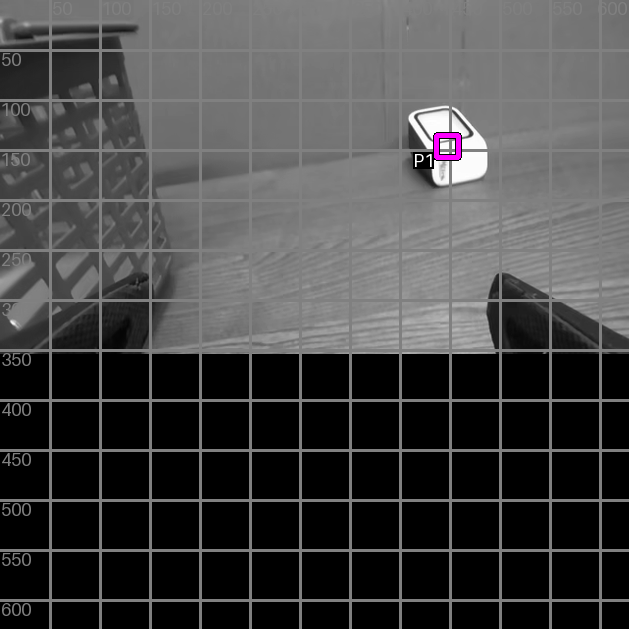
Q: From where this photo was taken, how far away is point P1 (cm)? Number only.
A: 47.9
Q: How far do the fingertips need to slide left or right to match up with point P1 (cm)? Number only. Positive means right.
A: 19.7
